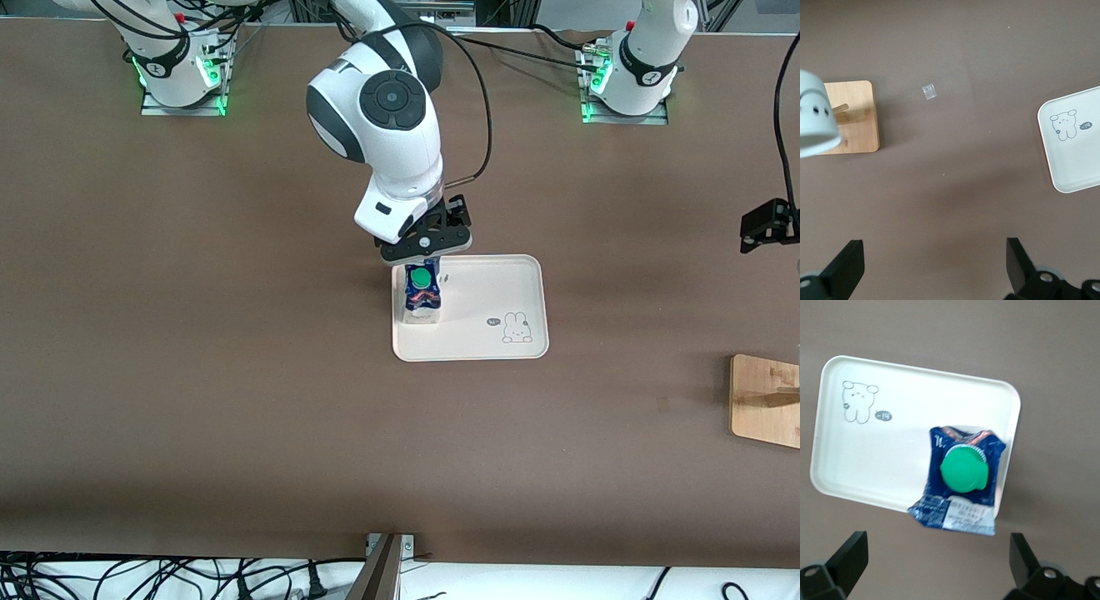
Range to the green cap at 964,470 (centimeters)? Digits only.

16.4

Estimate the distance between the camera and pixel 884,459. (Unit: centimeters) Digits only.

38.6

How far is pixel 931,503 located from the green cap at 964,470 (centimeters)? Digits only.

3.6

Tell me the distance from the viewpoint to pixel 996,529. (Unit: centimeters) Digits only.

37.3

What's the distance from my viewpoint to pixel 946,352 (centimeters)? Digits only.

36.0

Estimate the distance between the camera and pixel 931,503. (Unit: centimeters) Digits only.

17.6

